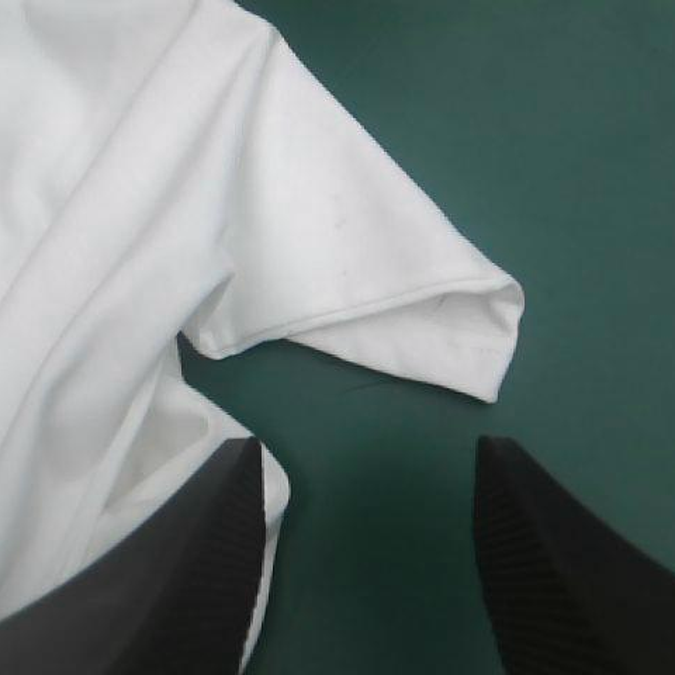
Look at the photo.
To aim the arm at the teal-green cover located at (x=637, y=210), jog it 9.2 cm right and 2.0 cm up.
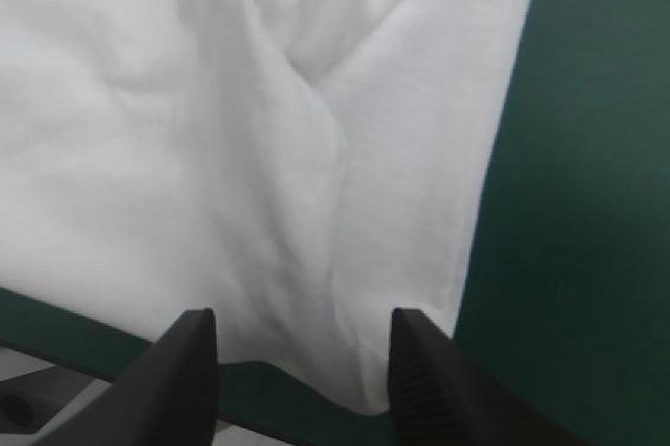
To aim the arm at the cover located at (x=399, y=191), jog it 2.4 cm right and 2.7 cm up.
